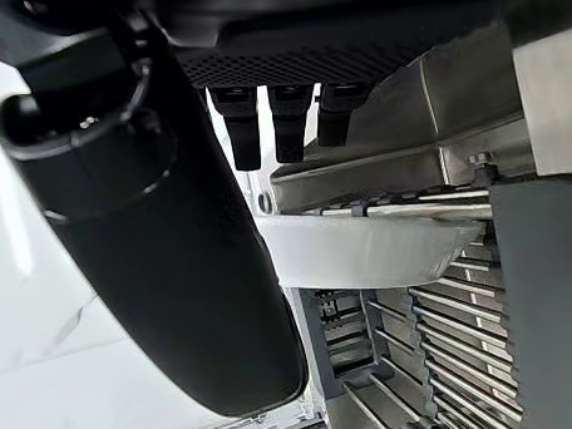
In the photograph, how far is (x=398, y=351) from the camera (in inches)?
15.07

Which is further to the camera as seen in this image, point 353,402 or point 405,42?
point 353,402

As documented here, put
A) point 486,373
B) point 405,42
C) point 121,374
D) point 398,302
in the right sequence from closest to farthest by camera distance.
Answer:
point 405,42, point 486,373, point 398,302, point 121,374

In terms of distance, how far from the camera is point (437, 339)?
323 mm

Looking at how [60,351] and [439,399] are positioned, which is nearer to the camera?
[439,399]

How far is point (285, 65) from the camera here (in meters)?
0.076

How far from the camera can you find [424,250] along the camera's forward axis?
6.80 inches

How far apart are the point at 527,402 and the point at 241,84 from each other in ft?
0.390

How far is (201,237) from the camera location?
6.1 centimetres

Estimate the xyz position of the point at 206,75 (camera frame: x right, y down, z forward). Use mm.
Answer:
(-17, -29, 79)

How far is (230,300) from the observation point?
0.068 metres

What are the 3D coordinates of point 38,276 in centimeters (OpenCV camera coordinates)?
(-32.3, 8.1, 46.9)

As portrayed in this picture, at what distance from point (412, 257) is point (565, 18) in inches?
4.22

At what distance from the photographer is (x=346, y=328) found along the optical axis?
0.398 meters

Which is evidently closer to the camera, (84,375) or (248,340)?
(248,340)

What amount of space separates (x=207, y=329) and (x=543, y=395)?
0.098 metres

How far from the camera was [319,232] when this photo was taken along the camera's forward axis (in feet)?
0.578

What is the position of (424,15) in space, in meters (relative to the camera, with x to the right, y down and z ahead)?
(0.020, -0.029, 0.056)

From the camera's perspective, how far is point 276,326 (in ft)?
0.257

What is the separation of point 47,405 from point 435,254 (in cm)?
52.0

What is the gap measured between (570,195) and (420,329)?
0.268 meters

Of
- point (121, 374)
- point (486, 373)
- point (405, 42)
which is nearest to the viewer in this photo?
point (405, 42)

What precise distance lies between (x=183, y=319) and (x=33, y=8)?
51 millimetres
